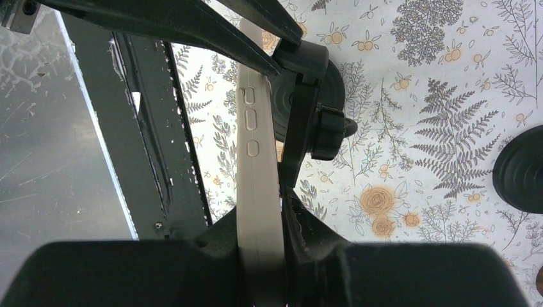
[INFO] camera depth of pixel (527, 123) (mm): 318
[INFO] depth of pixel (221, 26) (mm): 84
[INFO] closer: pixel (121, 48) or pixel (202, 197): pixel (121, 48)
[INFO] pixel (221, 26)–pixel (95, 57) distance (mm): 347
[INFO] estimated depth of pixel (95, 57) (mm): 346
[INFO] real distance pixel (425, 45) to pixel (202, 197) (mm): 341
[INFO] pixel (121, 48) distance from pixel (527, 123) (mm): 493
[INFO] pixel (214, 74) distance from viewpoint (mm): 340
